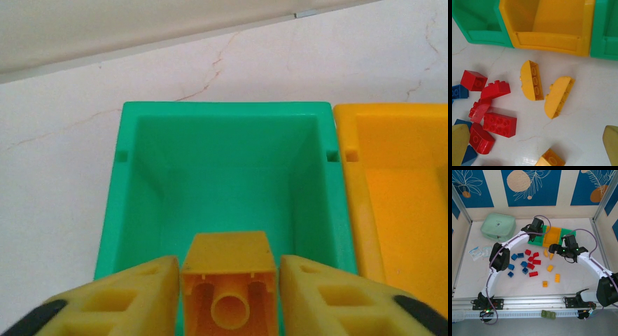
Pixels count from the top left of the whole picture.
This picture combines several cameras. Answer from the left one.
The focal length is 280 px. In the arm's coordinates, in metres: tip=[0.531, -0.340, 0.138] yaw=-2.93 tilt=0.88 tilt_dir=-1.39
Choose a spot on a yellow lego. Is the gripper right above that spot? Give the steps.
Yellow lego: at (225, 301)
Spot straight below the gripper: (229, 270)
Gap right in the image ≈ -0.001 m
Gap up in the image ≈ -0.010 m
Image right, in the arm's axes = (cos(yaw), sin(yaw)) = (cos(-2.93), sin(-2.93)) = (-0.978, -0.210)
Image up, in the arm's axes = (-sin(yaw), cos(yaw)) = (0.210, -0.978)
Move = gap right · image right + gap up · image up = -0.001 · (-0.978, -0.210) + (-0.010) · (0.210, -0.978) = (-0.001, 0.010) m
Target = tip + move = (0.531, -0.340) + (-0.001, 0.010) = (0.530, -0.330) m
Length of the move = √((-0.001)² + 0.010²) = 0.010 m
Lined up (within 0.02 m)? 0.010 < 0.02, so yes
